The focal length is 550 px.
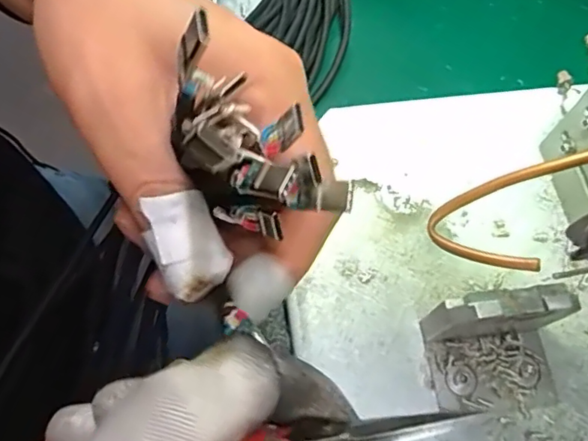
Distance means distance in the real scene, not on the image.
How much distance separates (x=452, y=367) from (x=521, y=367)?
29 mm

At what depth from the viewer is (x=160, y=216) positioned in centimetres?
14.7

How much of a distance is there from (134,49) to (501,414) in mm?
197

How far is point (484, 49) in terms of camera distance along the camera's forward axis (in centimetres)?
32.2

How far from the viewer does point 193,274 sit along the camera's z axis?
0.148 meters

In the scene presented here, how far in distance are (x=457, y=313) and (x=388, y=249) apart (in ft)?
0.183

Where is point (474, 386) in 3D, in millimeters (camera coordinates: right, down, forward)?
(75, 69, 231)

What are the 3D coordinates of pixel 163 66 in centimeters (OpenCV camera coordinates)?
(-3.7, -4.3, 15.4)

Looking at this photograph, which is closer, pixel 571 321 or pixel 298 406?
pixel 298 406

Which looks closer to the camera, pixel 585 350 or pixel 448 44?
pixel 585 350

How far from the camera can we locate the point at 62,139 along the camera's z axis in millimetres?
507

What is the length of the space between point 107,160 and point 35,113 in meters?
0.403

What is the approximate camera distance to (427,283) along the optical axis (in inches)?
9.88

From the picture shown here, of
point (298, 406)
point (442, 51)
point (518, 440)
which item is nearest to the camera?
point (298, 406)

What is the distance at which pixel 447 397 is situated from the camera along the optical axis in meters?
0.229

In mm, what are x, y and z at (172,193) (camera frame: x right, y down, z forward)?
(-33, -7, 148)

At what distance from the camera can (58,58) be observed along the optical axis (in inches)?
5.93

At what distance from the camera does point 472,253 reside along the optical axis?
0.587 feet

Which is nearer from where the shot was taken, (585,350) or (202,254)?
(202,254)

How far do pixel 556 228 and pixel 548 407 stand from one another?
0.082 m

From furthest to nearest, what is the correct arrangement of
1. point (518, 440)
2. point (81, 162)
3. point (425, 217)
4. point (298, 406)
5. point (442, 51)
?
point (81, 162)
point (442, 51)
point (425, 217)
point (518, 440)
point (298, 406)

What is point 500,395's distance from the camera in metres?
0.231

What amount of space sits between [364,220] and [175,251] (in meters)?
0.130
